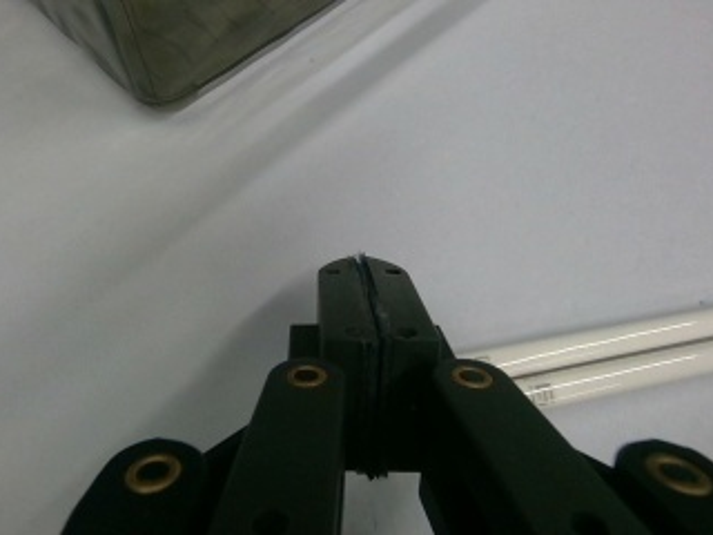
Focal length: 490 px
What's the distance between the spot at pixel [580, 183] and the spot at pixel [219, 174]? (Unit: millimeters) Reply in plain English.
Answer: 100 mm or so.
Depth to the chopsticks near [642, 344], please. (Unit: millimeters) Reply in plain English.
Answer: Depth: 122 mm.
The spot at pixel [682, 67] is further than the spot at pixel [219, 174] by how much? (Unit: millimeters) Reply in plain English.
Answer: 34 mm behind.
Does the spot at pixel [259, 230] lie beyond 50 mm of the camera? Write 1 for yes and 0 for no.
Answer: 1
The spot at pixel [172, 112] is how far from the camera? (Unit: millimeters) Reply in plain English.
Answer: I'd estimate 135 mm.
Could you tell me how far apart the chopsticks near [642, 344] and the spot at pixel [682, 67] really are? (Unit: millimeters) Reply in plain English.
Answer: The distance is about 99 mm.
